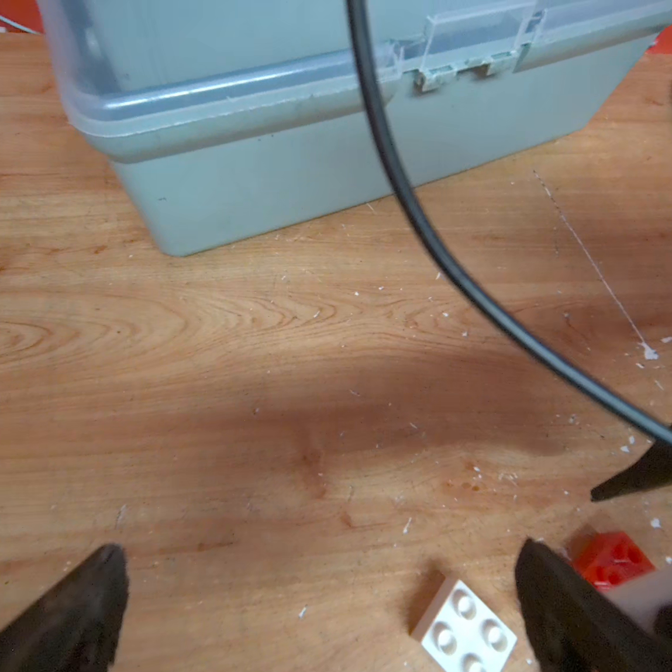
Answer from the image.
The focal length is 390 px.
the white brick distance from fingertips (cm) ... 12.7
